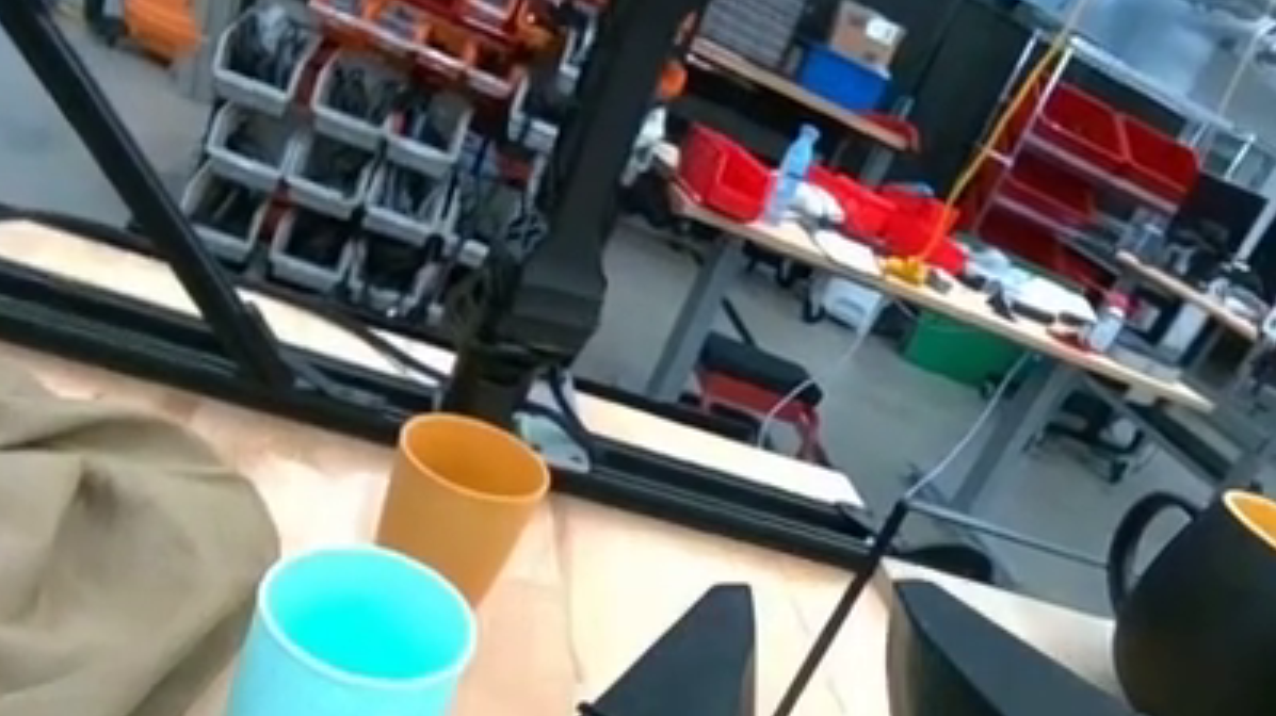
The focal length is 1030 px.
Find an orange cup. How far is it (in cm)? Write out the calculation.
Pixel: (474, 452)
Endpoints: (397, 465), (519, 535)
Size in the image = √((519 - 397)² + (535 - 465)²) = 141 px
Real size ≈ 6.9 cm
Distance = focal length × real size / size in the image = 1030 × 6.9 / 141 = 50.4 cm
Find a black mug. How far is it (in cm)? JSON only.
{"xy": [1264, 612], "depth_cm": 43.3}
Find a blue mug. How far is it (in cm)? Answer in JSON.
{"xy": [334, 589], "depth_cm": 43.1}
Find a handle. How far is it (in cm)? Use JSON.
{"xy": [1156, 503], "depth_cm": 53.1}
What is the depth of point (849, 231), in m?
2.62
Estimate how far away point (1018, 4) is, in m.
4.77
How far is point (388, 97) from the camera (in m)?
2.11
